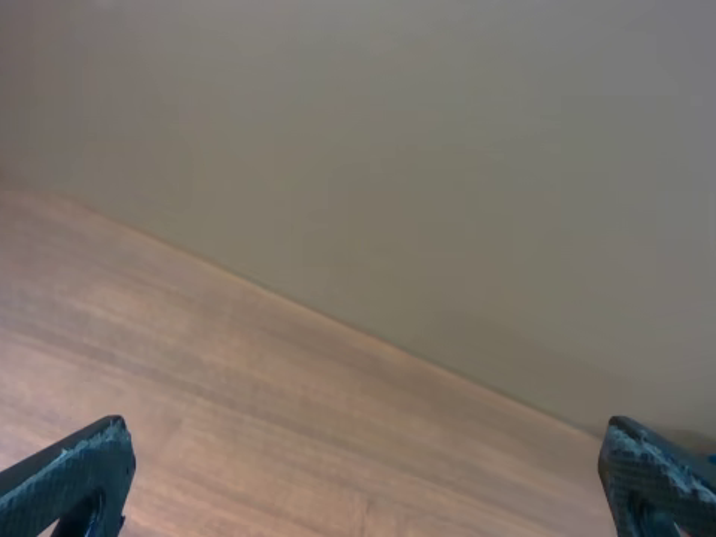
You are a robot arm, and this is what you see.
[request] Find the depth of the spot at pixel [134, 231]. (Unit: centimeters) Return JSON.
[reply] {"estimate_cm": 63.4}
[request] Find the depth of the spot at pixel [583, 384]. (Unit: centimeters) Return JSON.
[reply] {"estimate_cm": 66.9}
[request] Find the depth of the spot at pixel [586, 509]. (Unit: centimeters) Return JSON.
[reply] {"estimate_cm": 52.6}
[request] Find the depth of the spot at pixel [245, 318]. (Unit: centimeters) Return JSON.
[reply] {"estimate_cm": 56.5}
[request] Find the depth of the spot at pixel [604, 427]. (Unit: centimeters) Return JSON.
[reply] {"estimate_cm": 69.3}
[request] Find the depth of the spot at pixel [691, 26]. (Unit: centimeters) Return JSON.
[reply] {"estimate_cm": 49.4}
